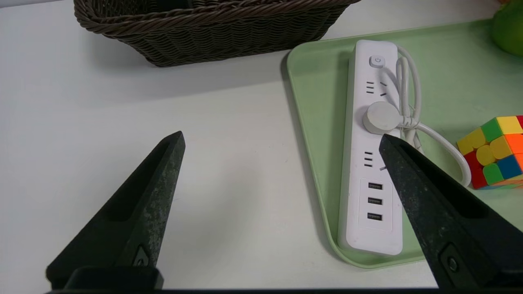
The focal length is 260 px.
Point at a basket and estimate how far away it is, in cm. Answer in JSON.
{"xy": [226, 29], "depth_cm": 27.9}
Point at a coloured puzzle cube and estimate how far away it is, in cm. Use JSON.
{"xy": [491, 146], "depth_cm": 24.4}
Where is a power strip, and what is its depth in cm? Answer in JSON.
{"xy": [371, 208], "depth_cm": 23.3}
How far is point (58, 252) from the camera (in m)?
0.258
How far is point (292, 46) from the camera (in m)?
0.345
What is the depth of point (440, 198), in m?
0.082
